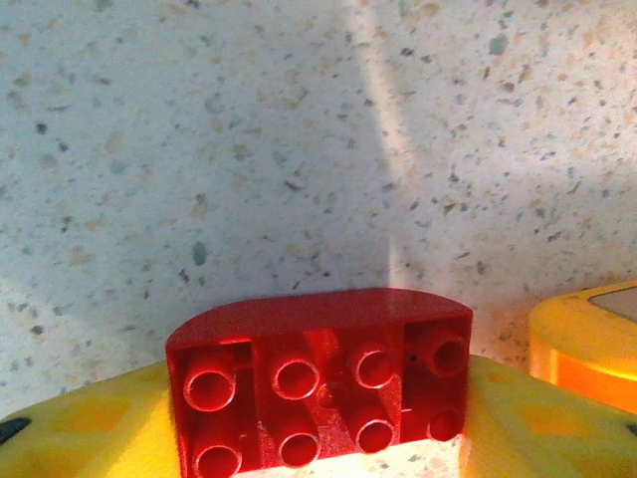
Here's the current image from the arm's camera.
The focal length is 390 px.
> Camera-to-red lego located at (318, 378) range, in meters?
0.073 m
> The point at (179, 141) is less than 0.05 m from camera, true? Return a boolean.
false
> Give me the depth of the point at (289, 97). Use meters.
0.086 m
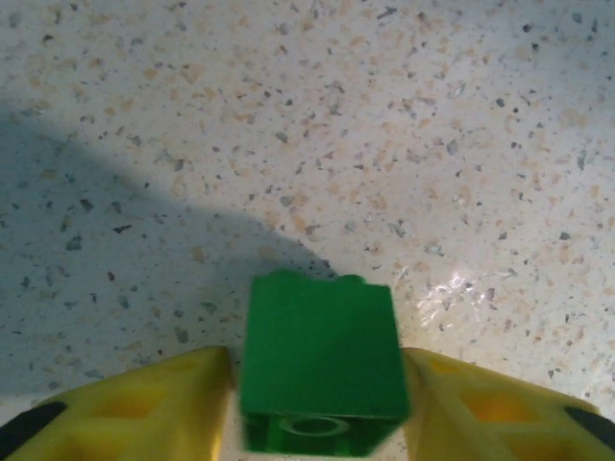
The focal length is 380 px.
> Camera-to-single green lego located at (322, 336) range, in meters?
0.074 m
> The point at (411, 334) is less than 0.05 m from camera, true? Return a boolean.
false
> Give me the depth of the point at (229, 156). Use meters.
0.093 m
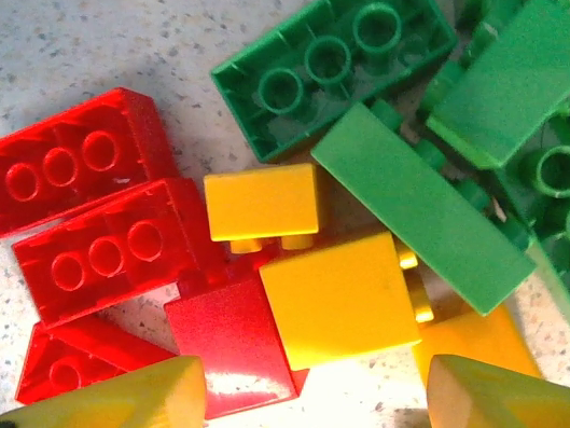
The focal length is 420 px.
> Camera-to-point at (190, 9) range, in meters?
0.151 m
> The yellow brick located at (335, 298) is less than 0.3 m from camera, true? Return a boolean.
true
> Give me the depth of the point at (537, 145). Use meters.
0.116 m
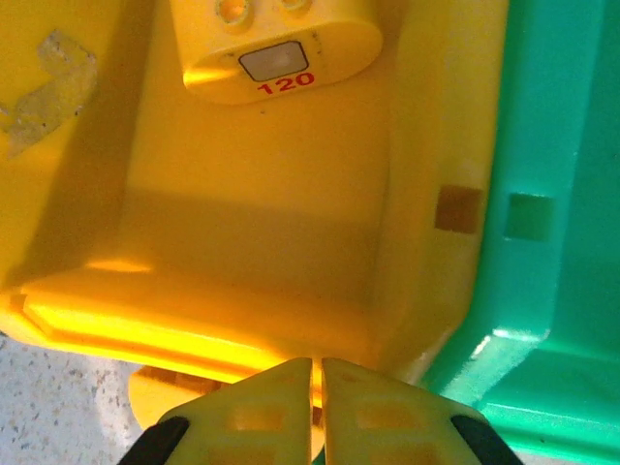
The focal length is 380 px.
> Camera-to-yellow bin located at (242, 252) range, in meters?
0.140 m
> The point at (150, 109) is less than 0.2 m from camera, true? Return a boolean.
true
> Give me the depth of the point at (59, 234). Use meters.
0.117 m
